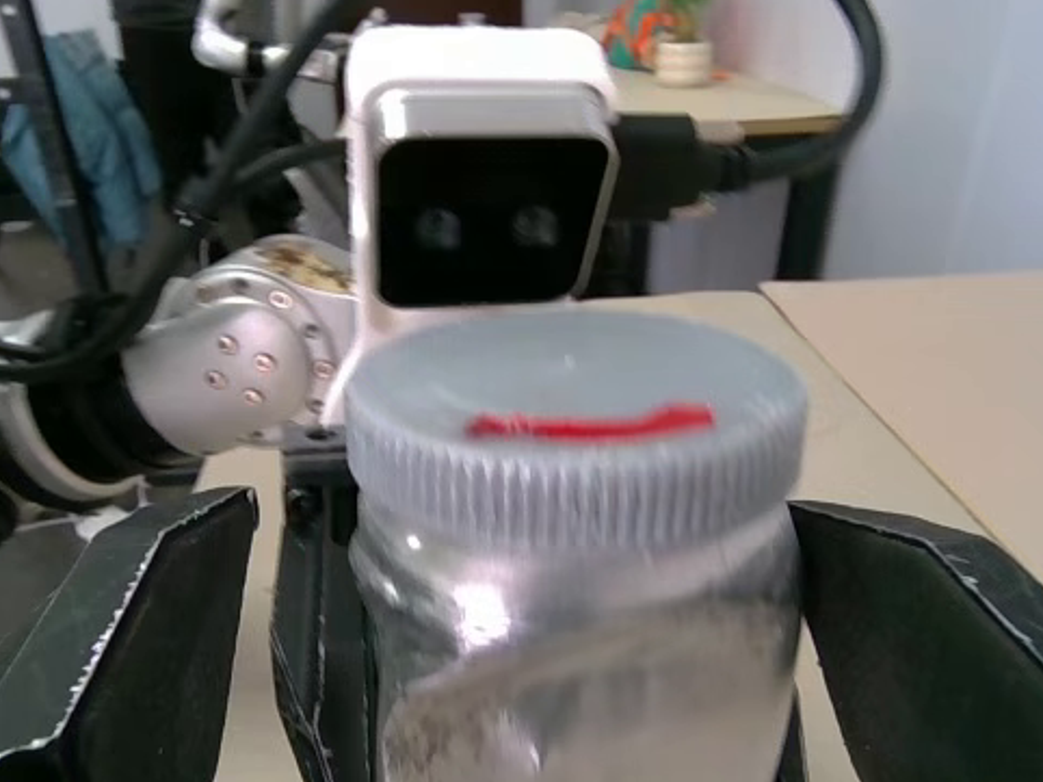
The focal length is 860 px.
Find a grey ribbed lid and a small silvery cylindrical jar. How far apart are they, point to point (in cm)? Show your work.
Grey ribbed lid: at (669, 490), depth ~ 8.2 cm
Small silvery cylindrical jar: at (574, 551), depth ~ 8.1 cm
Offset across the image ~ 1.1 cm
Depth offset = 8.2 - 8.1 = 0.1 cm
Total distance = sqrt(offset across the image**2 + depth offset**2) = sqrt(1.1**2 + 0.1**2) = 1.1 cm
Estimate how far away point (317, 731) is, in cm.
11.0
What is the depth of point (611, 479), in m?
0.079
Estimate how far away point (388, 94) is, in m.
0.136
